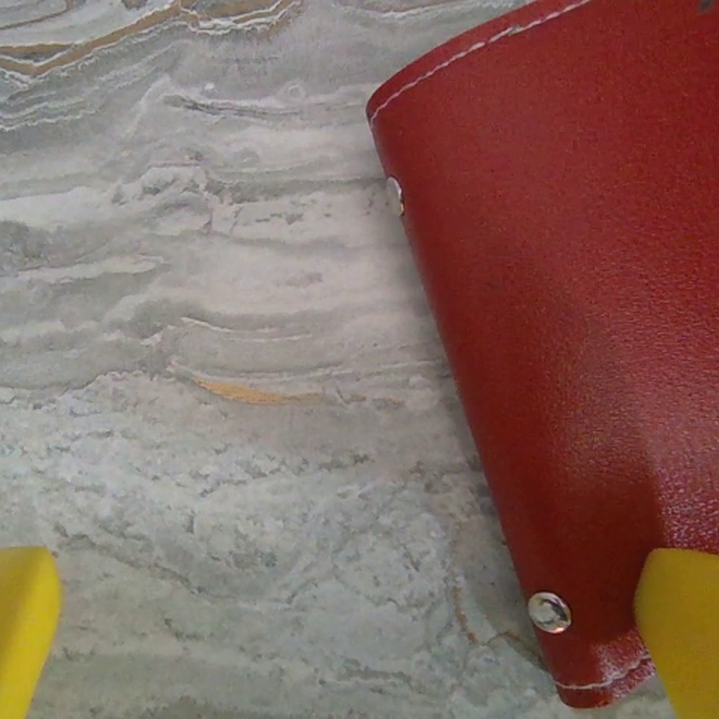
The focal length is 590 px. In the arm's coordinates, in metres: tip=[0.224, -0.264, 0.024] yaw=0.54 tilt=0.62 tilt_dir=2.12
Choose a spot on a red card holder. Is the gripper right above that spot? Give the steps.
Red card holder: at (598, 161)
Going straight down, the gripper lands at: (350, 570)
Offset right in the image ≈ 0.040 m
Offset up in the image ≈ 0.067 m
Image right, in the arm's axes = (cos(yaw), sin(yaw)) = (cos(0.54), sin(0.54)) = (0.858, 0.514)
Image up, in the arm's axes = (-sin(yaw), cos(yaw)) = (-0.514, 0.858)
Move = offset right * image right + offset up * image up = 0.040 * (0.858, 0.514) + 0.067 * (-0.514, 0.858) = (0.000, 0.078) m
New position = tip + move = (0.224, -0.264) + (0.000, 0.078) = (0.224, -0.186) m
Length of the move = sqrt(0.000^2 + 0.078^2) = 0.078 m
Lined up (within 0.02 m)? 0.078 >= 0.02, so no
